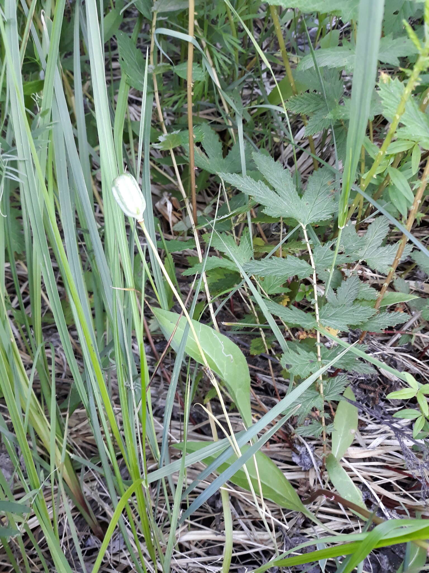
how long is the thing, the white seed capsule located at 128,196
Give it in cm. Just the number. 3.0
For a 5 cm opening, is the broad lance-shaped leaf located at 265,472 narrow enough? Yes.
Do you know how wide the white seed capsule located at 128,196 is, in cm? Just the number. 1.6
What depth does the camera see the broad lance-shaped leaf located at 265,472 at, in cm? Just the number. 40.1
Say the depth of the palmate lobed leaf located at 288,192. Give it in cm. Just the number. 38.2
